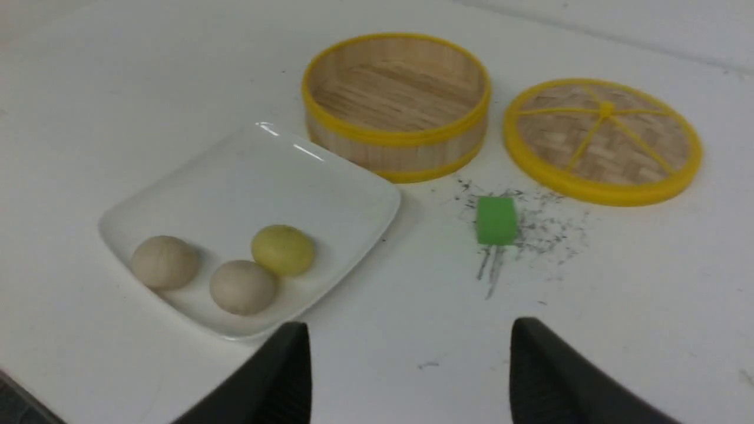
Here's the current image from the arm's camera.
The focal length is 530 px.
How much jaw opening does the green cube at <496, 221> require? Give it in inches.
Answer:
1.6 inches
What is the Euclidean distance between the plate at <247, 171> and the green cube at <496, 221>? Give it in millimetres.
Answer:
283 millimetres
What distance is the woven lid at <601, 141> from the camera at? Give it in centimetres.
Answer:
58.4 centimetres
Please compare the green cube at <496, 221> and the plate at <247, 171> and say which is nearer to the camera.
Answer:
The green cube
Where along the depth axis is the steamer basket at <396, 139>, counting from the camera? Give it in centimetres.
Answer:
55.0 centimetres
